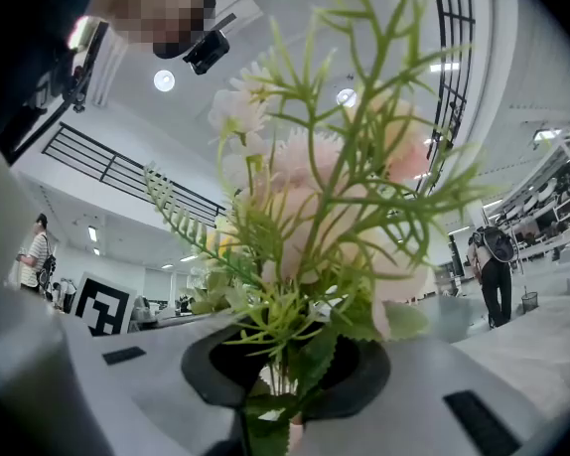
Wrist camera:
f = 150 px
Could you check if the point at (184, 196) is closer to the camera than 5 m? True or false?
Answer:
true
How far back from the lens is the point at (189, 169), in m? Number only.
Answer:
3.447
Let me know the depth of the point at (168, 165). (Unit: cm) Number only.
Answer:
299.3
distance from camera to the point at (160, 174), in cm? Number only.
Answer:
273.4
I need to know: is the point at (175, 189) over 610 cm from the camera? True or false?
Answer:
false
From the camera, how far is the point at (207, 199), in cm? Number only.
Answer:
367.8
